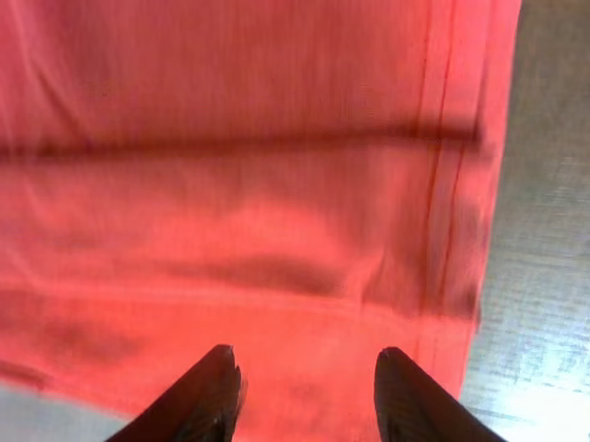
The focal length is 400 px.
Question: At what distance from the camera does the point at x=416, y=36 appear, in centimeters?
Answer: 11.2 cm.

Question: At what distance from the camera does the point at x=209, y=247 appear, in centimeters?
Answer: 14.8 cm.

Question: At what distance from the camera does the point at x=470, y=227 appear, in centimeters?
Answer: 12.0 cm.

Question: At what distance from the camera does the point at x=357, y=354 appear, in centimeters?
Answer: 14.0 cm.

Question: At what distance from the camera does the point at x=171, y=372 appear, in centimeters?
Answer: 16.9 cm.

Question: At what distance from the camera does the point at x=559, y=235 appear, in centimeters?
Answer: 11.3 cm.

